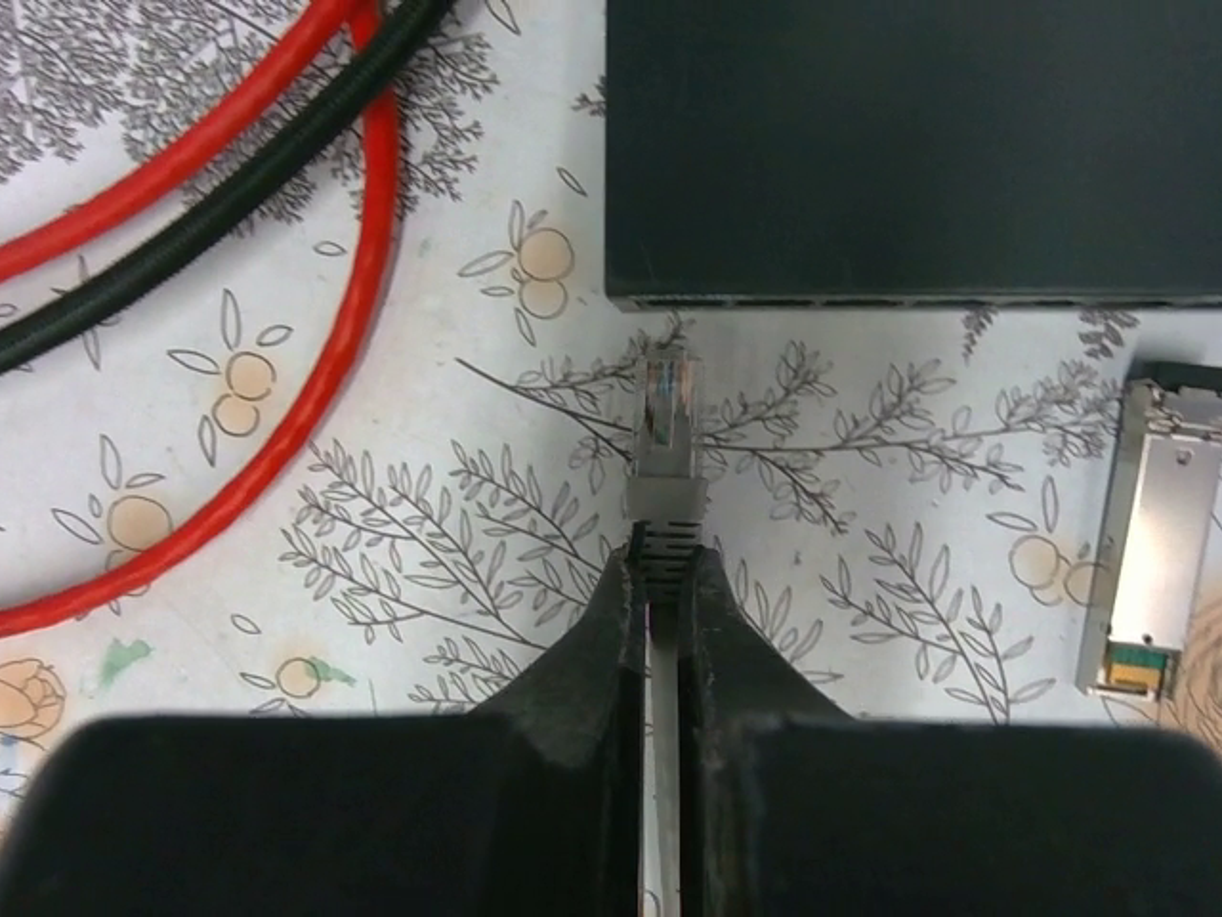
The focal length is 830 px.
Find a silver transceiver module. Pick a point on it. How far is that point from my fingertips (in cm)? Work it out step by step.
Where the fingertips would meet: at (664, 570), depth: about 14.9 cm
Silver transceiver module: at (1180, 400), depth: about 13.6 cm
Ahead = object depth - fingertip depth = 13.6 - 14.9 = -1.3 cm
Right of the fingertips: about 8.6 cm
Down from the fingertips: about -3.0 cm
Distance = sqrt(ahead^2 + right^2 + down^2) = sqrt((-1.3)^2 + 8.6^2 + (-3.0)^2) = 9.2 cm
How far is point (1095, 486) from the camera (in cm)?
14.9
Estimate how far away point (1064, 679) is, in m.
0.151
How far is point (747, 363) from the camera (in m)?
0.151
